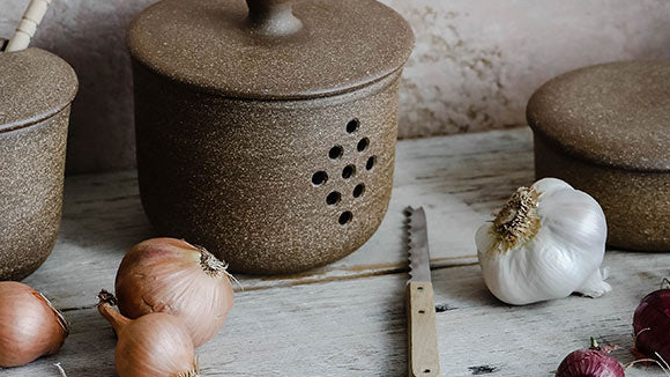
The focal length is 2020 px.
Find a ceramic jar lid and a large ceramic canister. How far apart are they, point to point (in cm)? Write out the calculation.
Ceramic jar lid: at (270, 38), depth ≈ 90.2 cm
Large ceramic canister: at (268, 119), depth ≈ 86.9 cm
Gap in the image plane ≈ 3.6 cm
Depth gap = 90.2 − 86.9 = 3.3 cm
Distance = √(gap in the image plane² + depth gap²) = √(3.6² + 3.3²) = 4.9 cm
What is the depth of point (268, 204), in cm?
88.8
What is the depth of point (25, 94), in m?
0.87
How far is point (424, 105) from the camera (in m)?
1.06
